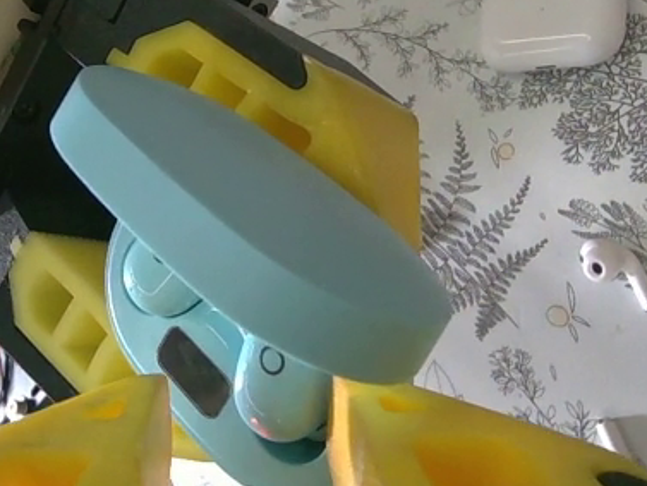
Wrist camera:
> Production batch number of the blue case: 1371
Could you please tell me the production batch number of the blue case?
The production batch number of the blue case is 1371.
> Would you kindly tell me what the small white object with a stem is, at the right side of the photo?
A wireless earbud
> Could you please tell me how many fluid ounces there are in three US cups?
There are 24 US fluid ounces in three US cups.
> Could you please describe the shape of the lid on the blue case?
The lid is a long oval with rounded ends and a flat top.
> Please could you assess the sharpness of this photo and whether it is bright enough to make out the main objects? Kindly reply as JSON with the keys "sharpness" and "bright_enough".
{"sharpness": "slightly soft", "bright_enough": true}
> Camera view: the white pebble-shaped case at (553, 18) left or right of the gripper?
right
> would 11 cm of forward travel leave the gripper short of the white pebble-shaped case at (553, 18)
Reply YES or NO.
YES
